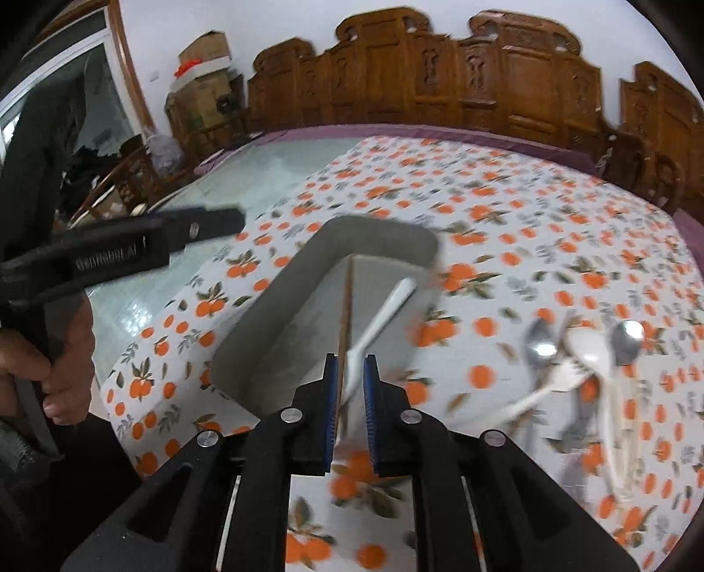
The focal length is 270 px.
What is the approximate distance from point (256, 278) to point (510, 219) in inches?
13.55

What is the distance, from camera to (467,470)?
0.06 meters

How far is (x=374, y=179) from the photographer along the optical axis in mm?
447

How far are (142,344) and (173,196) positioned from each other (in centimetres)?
62.2

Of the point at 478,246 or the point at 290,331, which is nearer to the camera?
the point at 290,331

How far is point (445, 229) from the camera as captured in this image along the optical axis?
31.8 cm

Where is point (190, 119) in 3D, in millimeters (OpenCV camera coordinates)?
(-1126, -1254, 1354)

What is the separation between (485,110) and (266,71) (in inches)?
54.83

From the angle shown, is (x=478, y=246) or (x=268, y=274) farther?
(x=268, y=274)

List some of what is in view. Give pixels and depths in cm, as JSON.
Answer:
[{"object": "grey rectangular tray", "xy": [282, 282], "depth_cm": 23.6}, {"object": "wooden chopstick", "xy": [346, 304], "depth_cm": 26.3}, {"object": "white plastic utensil", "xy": [383, 315], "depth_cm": 24.0}]

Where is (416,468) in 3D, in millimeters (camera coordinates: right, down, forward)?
(18, 48, 63)

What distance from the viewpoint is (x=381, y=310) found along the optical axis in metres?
0.24

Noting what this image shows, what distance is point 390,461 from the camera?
0.07m

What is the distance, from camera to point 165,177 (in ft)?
4.46

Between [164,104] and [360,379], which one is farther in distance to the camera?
[164,104]

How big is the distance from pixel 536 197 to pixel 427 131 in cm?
80.3

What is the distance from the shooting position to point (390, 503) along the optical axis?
142 mm

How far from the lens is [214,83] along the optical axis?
1.27m
